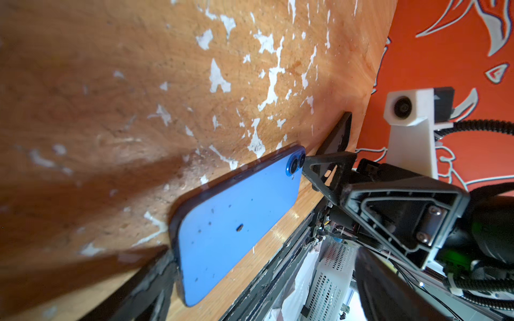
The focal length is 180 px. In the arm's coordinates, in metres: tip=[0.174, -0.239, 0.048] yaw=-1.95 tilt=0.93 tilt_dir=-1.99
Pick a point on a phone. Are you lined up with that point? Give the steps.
Phone: at (236, 225)
Going straight down, the gripper lands at: (217, 226)
Error right in the picture: about 0.015 m
Error up in the picture: about -0.012 m
Picture right, in the arm's axes = (cos(yaw), sin(yaw)) = (cos(-1.95), sin(-1.95)) = (-0.370, -0.929)
Picture up, in the arm's axes = (-sin(yaw), cos(yaw)) = (0.929, -0.370)
Move = error right * picture right + error up * picture up = 0.015 * (-0.370, -0.929) + (-0.012) * (0.929, -0.370) = (-0.017, -0.009) m
Goal = tip + move = (0.174, -0.239) + (-0.017, -0.009) = (0.157, -0.248) m
Length of the move = sqrt((-0.017)^2 + (-0.009)^2) = 0.019 m
Lined up (within 0.02 m)? 0.019 < 0.02, so yes
